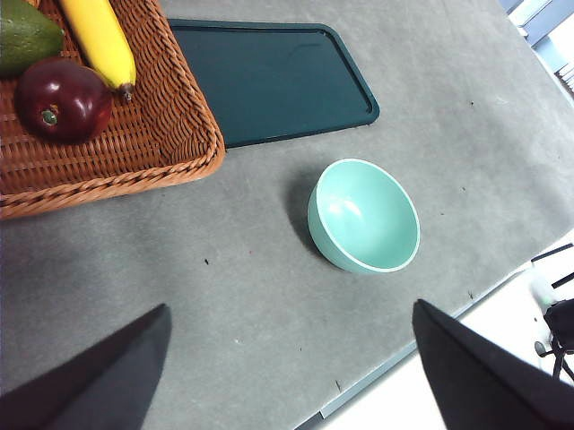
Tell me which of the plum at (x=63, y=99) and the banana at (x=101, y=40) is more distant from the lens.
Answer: the banana
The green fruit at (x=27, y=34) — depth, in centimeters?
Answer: 30.5 cm
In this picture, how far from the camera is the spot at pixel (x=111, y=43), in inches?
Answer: 13.5 in
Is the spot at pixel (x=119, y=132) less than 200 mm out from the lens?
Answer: nope
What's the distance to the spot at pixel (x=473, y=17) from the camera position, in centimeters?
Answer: 84.6 cm
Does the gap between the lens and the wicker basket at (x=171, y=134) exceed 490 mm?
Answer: nope
